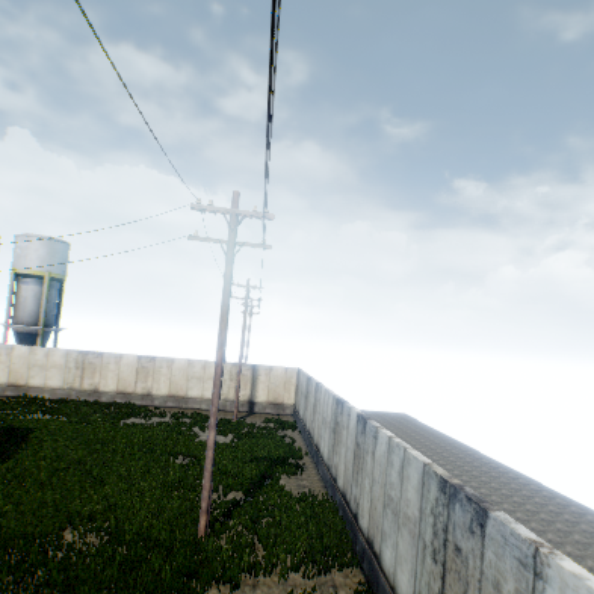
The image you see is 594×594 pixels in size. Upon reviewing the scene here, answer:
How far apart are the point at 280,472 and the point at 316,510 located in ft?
16.8

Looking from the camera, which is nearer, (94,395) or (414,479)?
(414,479)

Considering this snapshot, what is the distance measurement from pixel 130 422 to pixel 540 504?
23.0 meters

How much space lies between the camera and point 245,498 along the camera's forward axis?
658 inches

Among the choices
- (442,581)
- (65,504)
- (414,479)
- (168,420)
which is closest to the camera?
(442,581)

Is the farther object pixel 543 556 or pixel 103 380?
pixel 103 380

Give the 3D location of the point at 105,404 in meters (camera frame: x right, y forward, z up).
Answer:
(-13.17, 34.50, -7.67)

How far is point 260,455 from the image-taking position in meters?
22.6

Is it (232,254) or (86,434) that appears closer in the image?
(232,254)

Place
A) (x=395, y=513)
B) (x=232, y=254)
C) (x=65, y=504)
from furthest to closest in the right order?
1. (x=65, y=504)
2. (x=232, y=254)
3. (x=395, y=513)

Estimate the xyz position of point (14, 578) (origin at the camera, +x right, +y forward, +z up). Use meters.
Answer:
(-5.96, 10.50, -6.04)

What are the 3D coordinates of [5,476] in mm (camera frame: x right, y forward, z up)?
(-10256, 17756, -6492)

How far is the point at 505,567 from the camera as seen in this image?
220 inches

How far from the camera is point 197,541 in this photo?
41.8 feet

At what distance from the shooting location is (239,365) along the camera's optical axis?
33623 millimetres

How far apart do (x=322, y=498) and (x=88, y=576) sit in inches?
339

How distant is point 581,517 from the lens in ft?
57.6

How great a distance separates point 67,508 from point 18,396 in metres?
22.3

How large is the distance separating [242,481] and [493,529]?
13749 mm

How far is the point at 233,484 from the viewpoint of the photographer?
18.1 m

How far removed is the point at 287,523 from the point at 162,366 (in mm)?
24709

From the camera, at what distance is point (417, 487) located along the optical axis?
349 inches

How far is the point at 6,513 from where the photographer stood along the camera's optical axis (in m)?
14.2
